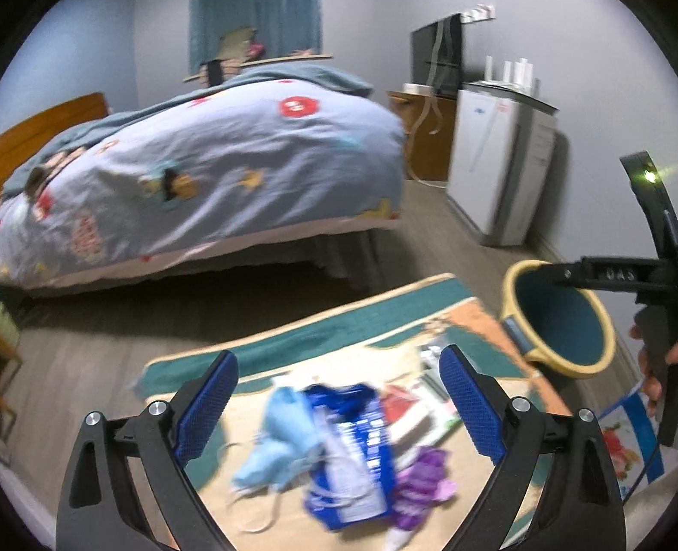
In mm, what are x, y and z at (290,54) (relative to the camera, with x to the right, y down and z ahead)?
(-554, -2518, 2207)

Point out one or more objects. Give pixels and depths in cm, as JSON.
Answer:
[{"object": "purple wrapper", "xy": [422, 472], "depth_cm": 18.3}, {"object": "white appliance", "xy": [499, 163], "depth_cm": 71.7}, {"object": "light-blue face mask", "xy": [280, 442], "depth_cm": 20.7}, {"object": "patterned rug", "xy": [340, 335], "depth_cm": 35.4}, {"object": "blue-and-white wrapper", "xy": [353, 460], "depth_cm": 18.0}, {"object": "blue patterned duvet", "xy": [211, 167], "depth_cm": 44.1}]

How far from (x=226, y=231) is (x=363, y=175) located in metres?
0.28

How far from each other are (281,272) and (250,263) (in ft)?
0.71

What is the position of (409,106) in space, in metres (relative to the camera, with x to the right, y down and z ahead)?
(0.370, -0.896, 1.163)

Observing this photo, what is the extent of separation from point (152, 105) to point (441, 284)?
3.54m

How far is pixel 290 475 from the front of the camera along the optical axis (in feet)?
0.66

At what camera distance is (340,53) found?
6.726 ft

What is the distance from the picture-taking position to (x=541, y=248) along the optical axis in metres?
0.85

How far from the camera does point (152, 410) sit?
0.06 meters

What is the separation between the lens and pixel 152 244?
1.612ft

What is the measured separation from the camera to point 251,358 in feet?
1.04

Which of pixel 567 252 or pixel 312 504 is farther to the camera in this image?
pixel 567 252

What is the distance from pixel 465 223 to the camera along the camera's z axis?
1.03 metres

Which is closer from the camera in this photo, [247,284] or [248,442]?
[248,442]

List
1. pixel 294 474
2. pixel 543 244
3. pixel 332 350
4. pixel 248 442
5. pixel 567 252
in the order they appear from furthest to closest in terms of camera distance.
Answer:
1. pixel 543 244
2. pixel 567 252
3. pixel 332 350
4. pixel 248 442
5. pixel 294 474

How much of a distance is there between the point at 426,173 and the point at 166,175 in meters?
1.31

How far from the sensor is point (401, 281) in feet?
2.54
